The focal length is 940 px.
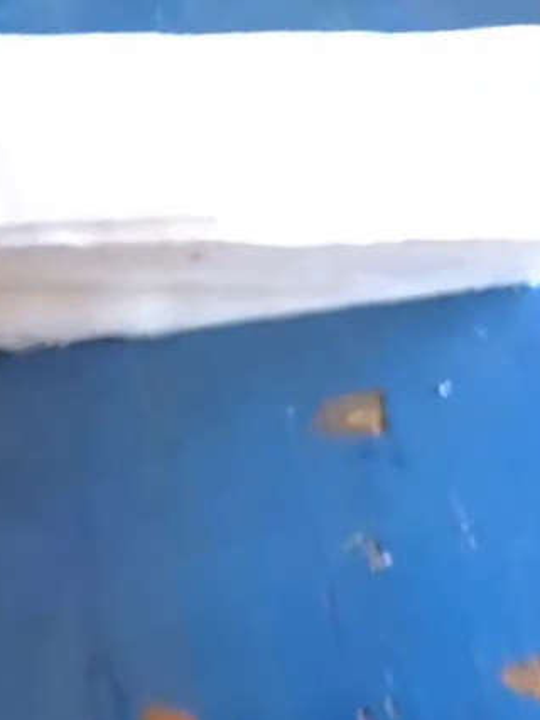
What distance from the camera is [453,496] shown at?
0.391 metres

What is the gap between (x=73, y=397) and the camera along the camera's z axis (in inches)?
15.48

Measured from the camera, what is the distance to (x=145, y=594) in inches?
14.70

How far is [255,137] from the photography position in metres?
0.380

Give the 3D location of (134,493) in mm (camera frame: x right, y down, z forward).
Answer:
(-54, 52, 383)

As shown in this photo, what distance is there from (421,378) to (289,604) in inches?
4.23

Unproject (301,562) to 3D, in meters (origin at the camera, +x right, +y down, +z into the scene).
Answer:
(0.013, 0.079, 0.380)

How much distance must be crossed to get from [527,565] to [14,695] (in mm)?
204

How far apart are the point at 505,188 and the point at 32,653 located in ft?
0.856

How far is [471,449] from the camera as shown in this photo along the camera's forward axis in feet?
1.303

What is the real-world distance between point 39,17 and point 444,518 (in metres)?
0.304

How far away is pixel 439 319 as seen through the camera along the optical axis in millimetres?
409

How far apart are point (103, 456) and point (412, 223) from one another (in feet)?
0.514

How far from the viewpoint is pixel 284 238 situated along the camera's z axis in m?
0.362

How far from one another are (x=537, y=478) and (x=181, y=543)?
0.489ft

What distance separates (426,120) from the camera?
39.1 centimetres

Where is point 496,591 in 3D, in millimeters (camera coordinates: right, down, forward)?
(90, 91, 380)

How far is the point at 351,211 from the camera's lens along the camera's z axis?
0.376 metres
